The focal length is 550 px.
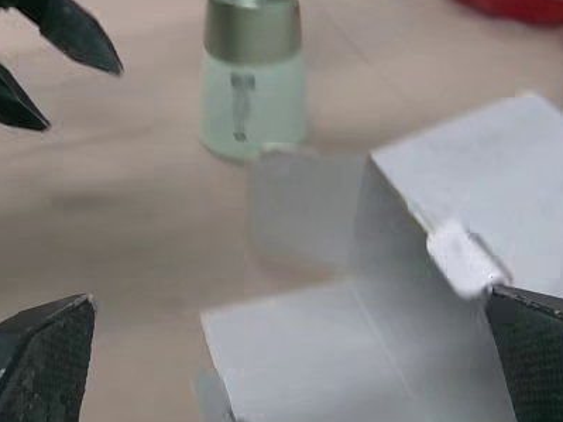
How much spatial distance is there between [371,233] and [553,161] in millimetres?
89

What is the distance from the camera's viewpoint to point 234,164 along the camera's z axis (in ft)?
1.24

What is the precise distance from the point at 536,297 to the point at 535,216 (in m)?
0.14

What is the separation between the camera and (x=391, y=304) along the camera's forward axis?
29.4 cm

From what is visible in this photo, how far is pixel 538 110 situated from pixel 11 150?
12.97 inches

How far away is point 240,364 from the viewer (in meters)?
0.26

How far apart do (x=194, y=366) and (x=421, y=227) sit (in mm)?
125

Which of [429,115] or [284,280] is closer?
[284,280]

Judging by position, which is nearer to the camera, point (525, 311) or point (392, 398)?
point (525, 311)

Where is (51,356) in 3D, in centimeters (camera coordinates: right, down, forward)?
(-3.3, 2.1, 7.7)

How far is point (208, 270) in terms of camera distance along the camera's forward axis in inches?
12.10

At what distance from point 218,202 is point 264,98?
0.07 m

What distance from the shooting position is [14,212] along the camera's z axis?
0.34 m

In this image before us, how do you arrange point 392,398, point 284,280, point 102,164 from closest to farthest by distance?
1. point 392,398
2. point 284,280
3. point 102,164

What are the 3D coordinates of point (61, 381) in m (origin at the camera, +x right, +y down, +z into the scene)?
(-0.033, 0.025, 0.079)

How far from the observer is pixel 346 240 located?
295 mm

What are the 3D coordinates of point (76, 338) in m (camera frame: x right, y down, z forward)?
(-0.034, 0.021, 0.088)

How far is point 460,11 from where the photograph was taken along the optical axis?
1.825 feet

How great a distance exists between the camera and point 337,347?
0.27 meters

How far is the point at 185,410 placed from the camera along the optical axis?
0.25 metres

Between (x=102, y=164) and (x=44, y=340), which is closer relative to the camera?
(x=44, y=340)

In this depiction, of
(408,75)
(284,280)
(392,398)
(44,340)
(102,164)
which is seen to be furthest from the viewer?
(408,75)
